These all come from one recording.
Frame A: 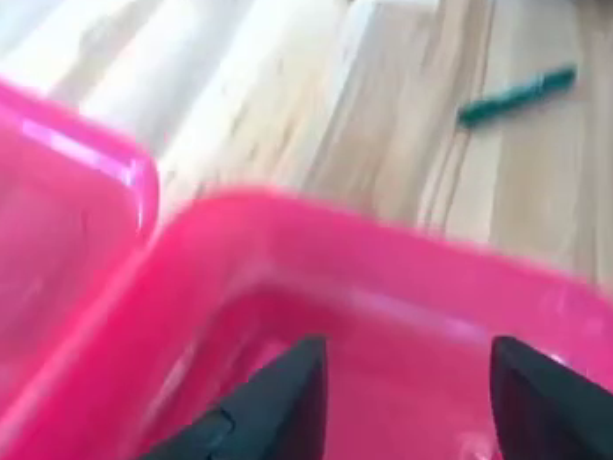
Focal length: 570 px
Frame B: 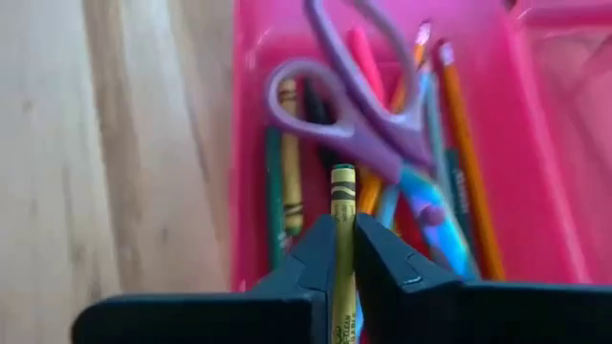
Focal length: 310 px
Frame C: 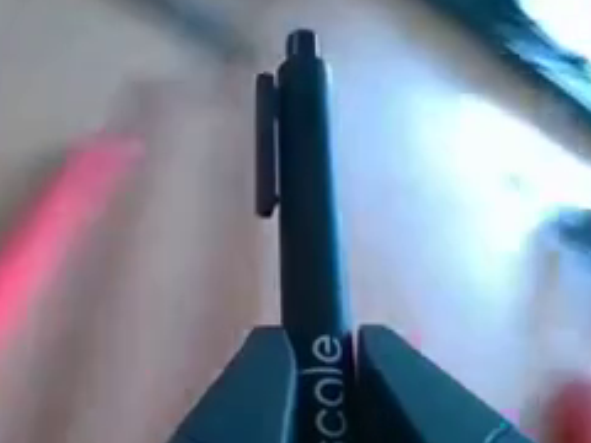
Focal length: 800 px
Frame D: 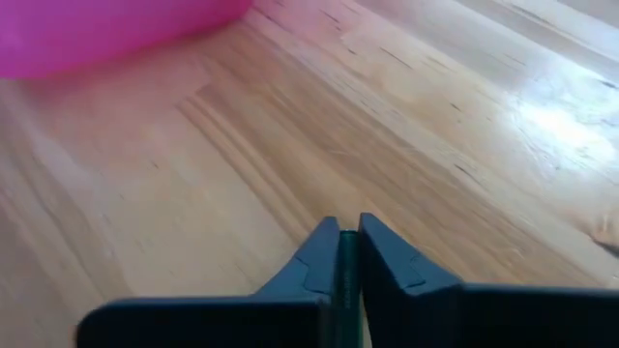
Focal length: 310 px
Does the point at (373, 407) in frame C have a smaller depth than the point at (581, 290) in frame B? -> no
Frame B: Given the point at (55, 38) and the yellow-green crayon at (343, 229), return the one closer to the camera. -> the yellow-green crayon at (343, 229)
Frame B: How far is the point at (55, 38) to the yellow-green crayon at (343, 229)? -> 7 inches
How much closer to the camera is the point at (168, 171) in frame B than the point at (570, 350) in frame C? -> 12 inches
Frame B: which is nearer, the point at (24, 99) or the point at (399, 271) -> the point at (399, 271)
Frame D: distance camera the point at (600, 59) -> 5 inches
